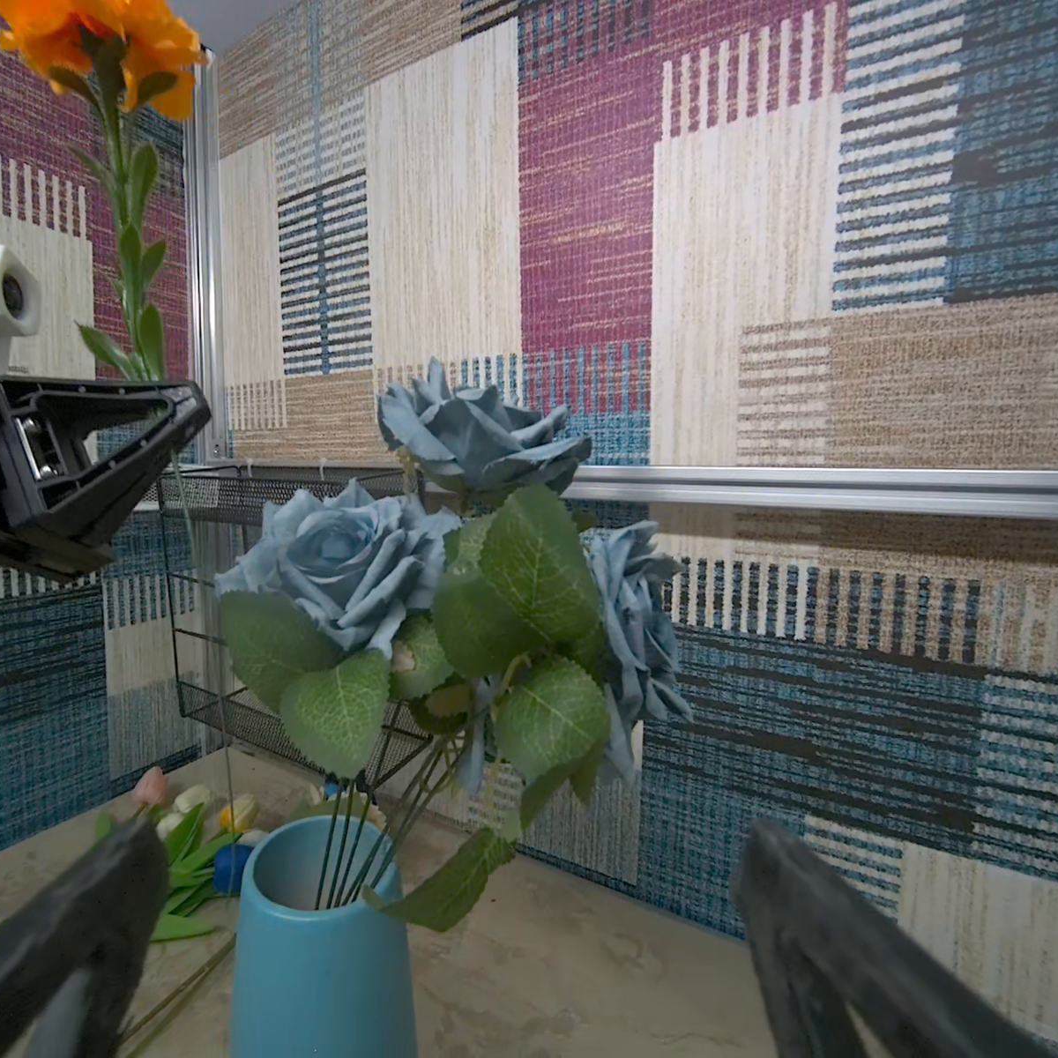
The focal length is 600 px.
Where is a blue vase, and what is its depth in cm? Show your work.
Position in the image: (321, 1001)
Edges: (237, 937), (406, 937)
Apparent size = 406 - 237 = 169 px
Actual size ~ 7.2 cm
Distance from the camera = focal length * actual size / apparent size = 600 * 7.2 / 169 = 25.6 cm
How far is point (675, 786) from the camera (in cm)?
58.1
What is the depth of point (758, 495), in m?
0.469
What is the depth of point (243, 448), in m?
0.872
